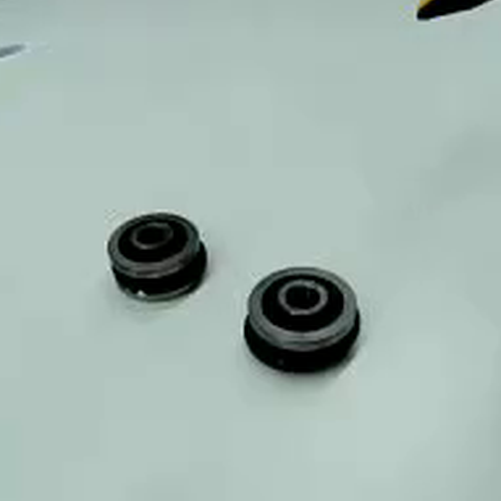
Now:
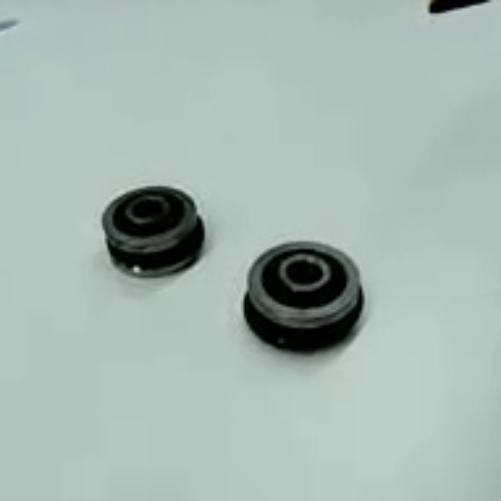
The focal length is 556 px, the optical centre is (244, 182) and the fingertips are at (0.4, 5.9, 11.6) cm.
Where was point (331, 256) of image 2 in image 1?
[328, 281]
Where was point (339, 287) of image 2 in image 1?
[336, 310]
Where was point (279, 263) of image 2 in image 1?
[278, 288]
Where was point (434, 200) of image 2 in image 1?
[431, 222]
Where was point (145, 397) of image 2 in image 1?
[149, 417]
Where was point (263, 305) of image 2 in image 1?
[263, 329]
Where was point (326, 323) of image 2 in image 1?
[324, 346]
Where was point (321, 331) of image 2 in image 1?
[319, 354]
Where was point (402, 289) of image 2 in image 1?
[400, 312]
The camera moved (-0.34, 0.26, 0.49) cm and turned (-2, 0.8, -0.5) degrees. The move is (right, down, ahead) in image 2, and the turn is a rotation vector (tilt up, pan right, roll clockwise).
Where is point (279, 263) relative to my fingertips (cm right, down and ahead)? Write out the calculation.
Same point in image 1: (278, 288)
Lens distortion: small
Corrected for the turn = (278, 288) rotated by (2, -0.8, 0.5) degrees = (269, 268)
Shift in x = 269 - 279 = -10 px
Pixels from centre = 269 - 244 = 25 px
Depth = (focal length * move right - pixels from centre * move ahead) / shift = (556 * (-0.34) - 25 * 0.49) / (-10) = (-189.04 - 12.25) / (-10) = -201.29 / (-10) = 20.1 cm
Right of the camera = (x - centre x) * depth / focal length = (279 - 244) * 20.1 / 556 = 1.3 cm
Down from the camera = (y - centre y) * depth / focal length = (263 - 182) * 20.1 / 556 = 2.9 cm
From the fingertips = (right, down, depth) - fingertips = (1.3, 2.9, 20.1) - (0.4, 5.9, 11.6) = (0.9, -3.0, 8.5) cm
Is that point where the fingertips would close? no
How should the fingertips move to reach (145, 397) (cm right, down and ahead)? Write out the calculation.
Same point in image 1: (149, 417)
Lens distortion: too large to triangulate
Depth by eye ~ 18.2 cm
Right of the camera ~ -3.4 cm
Down from the camera ~ 7.5 cm
From the fingertips = (right, down, depth) - fingertips = (-3.4, 7.5, 18.2) - (0.4, 5.9, 11.6) = (-3.8, 1.6, 6.6) cm
Is that point where the fingertips would close? no
